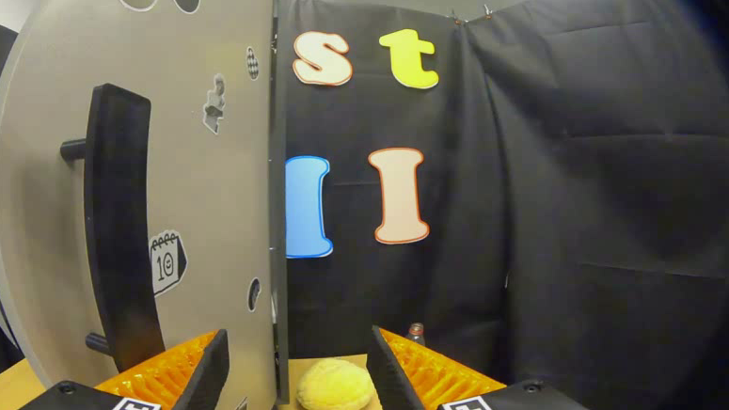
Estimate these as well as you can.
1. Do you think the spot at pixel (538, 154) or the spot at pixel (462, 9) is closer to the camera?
The spot at pixel (538, 154).
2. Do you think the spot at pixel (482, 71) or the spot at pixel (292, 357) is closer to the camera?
The spot at pixel (292, 357).
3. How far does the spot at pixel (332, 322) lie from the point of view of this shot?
Around 83.2 cm.
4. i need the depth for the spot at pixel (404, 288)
Around 88.1 cm.
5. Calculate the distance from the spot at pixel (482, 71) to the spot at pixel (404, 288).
Around 85.0 cm.
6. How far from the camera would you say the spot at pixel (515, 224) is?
Around 82.9 cm.
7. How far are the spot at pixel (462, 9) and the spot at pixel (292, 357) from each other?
Around 157.3 cm.
